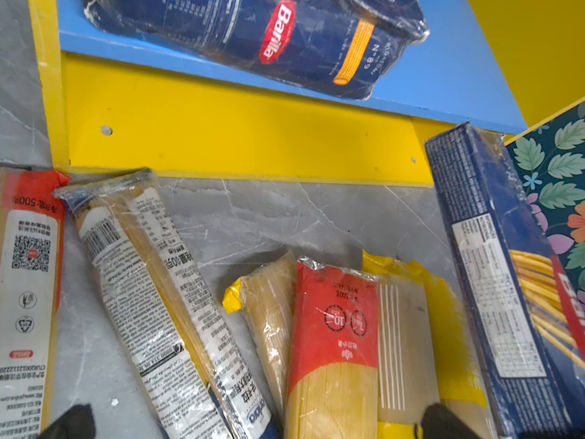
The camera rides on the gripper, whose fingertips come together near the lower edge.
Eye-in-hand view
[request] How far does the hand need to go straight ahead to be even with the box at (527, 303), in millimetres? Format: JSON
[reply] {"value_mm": 103}
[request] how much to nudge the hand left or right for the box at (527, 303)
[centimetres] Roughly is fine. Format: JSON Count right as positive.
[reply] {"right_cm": 17}
